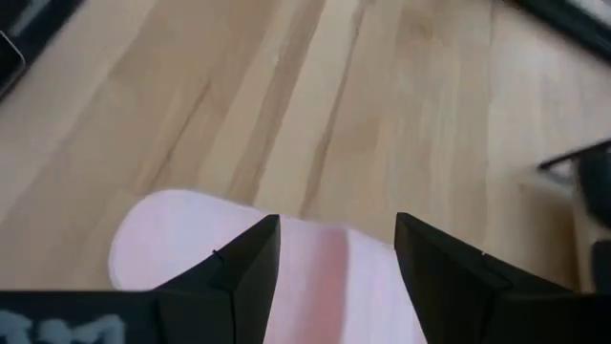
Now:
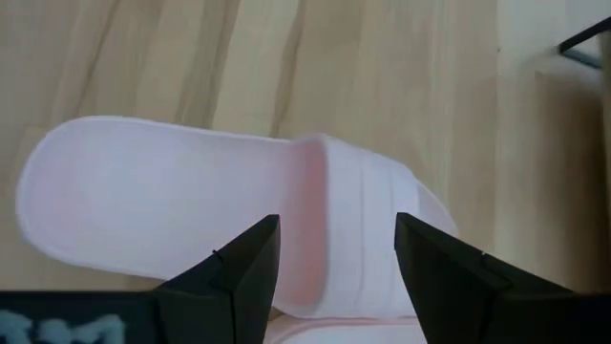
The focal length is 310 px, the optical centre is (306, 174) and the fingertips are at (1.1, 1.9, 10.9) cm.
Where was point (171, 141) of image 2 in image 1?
[224, 214]
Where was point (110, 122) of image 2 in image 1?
[183, 194]
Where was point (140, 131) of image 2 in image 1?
[203, 203]
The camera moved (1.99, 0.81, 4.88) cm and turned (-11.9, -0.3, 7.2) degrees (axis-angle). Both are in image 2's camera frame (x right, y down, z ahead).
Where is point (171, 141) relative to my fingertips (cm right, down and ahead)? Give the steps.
Match in image 1: (224, 214)
Lens distortion: small
Without the rotation = (224, 214) rotated by (11.9, 0.3, -7.2) degrees = (228, 159)
Shift in x = 228 - 171 = 57 px
Pixels from centre = 228 - 306 = -78 px
Depth = (focal length · move right - pixels from centre · move ahead) / shift = (310 · 1.99 - (-78) · 4.88) / 57 = (616.9 - (-380.64)) / 57 = 997.54 / 57 = 17.5 cm
Right of the camera = (x - centre x) · depth / focal length = (171 - 306) · 17.5 / 310 = -7.6 cm
Down from the camera = (y - centre y) · depth / focal length = (141 - 174) · 17.5 / 310 = -1.9 cm
From the fingertips = (right, down, depth) - fingertips = (-7.6, -1.9, 17.5) - (1.1, 1.9, 10.9) = (-8.7, -3.8, 6.6) cm
Between the fingers? no
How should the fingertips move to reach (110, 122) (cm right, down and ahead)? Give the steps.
Match in image 1: (183, 194)
Lens distortion: small
Without the rotation = (183, 194) rotated by (11.9, 0.3, -7.2) degrees = (184, 145)
Shift in x = 184 - 110 = 74 px
Pixels from centre = 184 - 306 = -122 px
Depth = (focal length · move right - pixels from centre · move ahead) / shift = (310 · 1.99 - (-122) · 4.88) / 74 = (616.9 - (-595.36)) / 74 = 1212.26 / 74 = 16.4 cm
Right of the camera = (x - centre x) · depth / focal length = (110 - 306) · 16.4 / 310 = -10.4 cm
Down from the camera = (y - centre y) · depth / focal length = (122 - 174) · 16.4 / 310 = -2.8 cm
From the fingertips = (right, down, depth) - fingertips = (-10.4, -2.8, 16.4) - (1.1, 1.9, 10.9) = (-11.5, -4.7, 5.5) cm
Between the fingers? no
